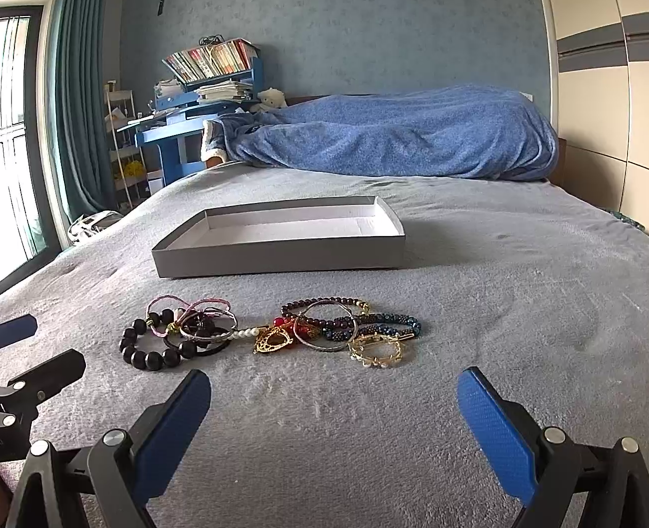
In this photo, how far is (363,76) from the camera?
5.377 feet

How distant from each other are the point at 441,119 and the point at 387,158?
289mm

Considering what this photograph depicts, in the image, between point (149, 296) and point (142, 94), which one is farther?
point (142, 94)

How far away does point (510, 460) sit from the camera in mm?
60

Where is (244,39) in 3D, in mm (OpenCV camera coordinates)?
(-498, -1398, 1487)

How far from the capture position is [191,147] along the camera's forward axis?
6.528ft

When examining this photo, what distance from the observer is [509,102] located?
90.1cm

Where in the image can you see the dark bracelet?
(150, 345)

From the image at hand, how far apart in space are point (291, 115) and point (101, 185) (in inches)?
58.64

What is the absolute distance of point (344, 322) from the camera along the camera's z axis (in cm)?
23.7

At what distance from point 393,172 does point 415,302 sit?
855mm

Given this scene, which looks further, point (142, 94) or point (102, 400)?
point (142, 94)

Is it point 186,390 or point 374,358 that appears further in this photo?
point 374,358

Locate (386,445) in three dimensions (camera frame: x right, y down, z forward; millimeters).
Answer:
(32, 93, 137)

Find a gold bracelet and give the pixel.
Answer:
[377,353]

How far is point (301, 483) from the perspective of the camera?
119 mm

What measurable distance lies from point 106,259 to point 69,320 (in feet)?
0.599

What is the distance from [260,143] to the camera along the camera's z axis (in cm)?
113.5

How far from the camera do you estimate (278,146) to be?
3.703 feet
